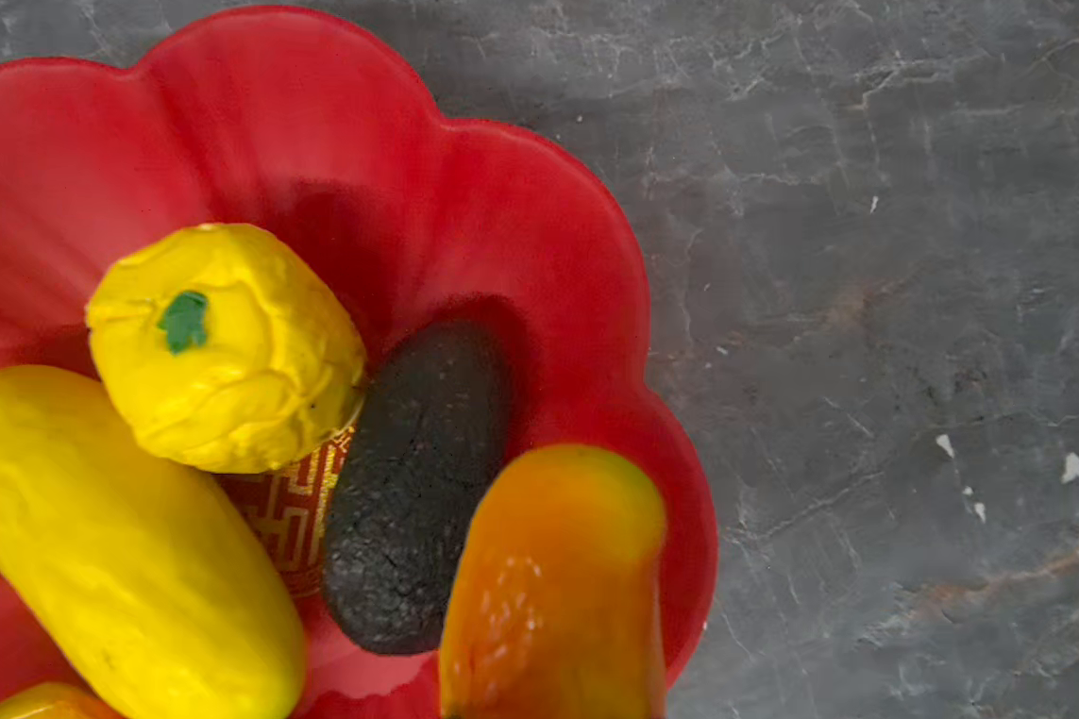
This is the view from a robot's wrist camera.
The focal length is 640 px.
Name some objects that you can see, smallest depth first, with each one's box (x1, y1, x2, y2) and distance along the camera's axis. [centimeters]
1. yellow round fruit: [86, 224, 365, 474]; 15.2 cm
2. black avocado: [323, 321, 511, 655]; 17.0 cm

